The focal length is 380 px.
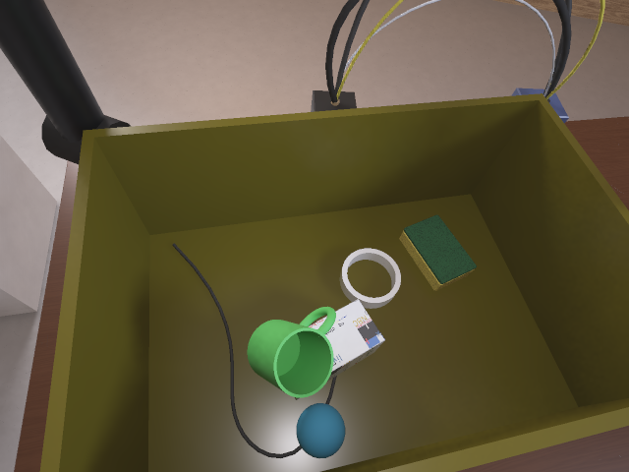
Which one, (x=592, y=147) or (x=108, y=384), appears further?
(x=592, y=147)

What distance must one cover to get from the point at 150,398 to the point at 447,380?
15.90 inches

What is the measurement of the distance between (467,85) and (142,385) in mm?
2342

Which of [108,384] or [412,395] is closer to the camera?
[108,384]

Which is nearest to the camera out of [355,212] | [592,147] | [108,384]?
[108,384]

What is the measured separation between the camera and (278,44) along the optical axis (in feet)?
7.471

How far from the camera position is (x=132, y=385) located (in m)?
0.439

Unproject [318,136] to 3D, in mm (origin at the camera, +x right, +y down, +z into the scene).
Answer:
(6, -131, 500)

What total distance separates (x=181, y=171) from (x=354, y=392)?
14.90 inches

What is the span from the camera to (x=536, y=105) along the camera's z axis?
53.4 centimetres

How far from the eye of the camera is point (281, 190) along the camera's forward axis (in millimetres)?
583

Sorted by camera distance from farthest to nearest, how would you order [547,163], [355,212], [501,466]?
1. [355,212]
2. [547,163]
3. [501,466]

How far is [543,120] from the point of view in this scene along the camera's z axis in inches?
20.62

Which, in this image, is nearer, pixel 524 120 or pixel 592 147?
pixel 524 120

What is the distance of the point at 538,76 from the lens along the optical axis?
7.655 ft

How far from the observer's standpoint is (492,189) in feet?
2.131

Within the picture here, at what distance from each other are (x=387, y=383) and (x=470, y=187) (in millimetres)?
384

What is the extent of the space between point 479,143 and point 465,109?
90mm

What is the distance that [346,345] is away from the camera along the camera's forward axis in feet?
1.562

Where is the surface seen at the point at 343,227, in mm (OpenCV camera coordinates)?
(50, -14, 652)

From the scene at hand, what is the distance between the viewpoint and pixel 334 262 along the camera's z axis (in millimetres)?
617

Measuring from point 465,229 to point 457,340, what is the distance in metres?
0.205

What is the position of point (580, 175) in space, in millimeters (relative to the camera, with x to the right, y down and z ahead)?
(336, -76, 480)
